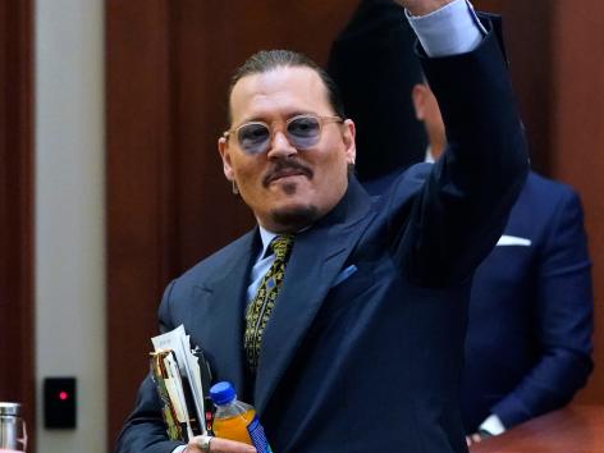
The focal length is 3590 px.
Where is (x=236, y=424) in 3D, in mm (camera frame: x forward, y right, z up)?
(5340, -98, -294)

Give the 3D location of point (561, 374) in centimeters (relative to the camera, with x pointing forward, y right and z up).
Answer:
(848, 61, -35)

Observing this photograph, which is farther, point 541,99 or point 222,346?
point 541,99

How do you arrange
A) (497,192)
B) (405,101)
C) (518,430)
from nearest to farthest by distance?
(497,192)
(518,430)
(405,101)

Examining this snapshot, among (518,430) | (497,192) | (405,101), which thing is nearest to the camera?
(497,192)

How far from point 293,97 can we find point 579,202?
3.09 metres

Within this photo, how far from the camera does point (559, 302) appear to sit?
28.4 ft

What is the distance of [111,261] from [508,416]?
179 centimetres

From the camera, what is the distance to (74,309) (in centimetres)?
986

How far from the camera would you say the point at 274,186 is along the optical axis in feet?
19.0

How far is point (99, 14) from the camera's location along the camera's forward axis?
9833 millimetres

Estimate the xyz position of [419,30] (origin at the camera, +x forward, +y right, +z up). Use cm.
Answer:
(509, 17, 28)

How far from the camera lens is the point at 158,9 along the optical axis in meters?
9.76

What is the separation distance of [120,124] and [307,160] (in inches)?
158

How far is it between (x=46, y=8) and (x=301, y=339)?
449 centimetres

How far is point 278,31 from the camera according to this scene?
9.97 m

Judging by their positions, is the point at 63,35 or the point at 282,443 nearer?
the point at 282,443

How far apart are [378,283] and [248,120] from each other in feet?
1.58

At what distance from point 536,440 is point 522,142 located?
75.2 inches

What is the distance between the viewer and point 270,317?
5.62 m

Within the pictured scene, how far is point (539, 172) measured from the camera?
980 cm

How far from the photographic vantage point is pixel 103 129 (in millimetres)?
9849

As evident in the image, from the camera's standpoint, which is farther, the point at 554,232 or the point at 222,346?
the point at 554,232
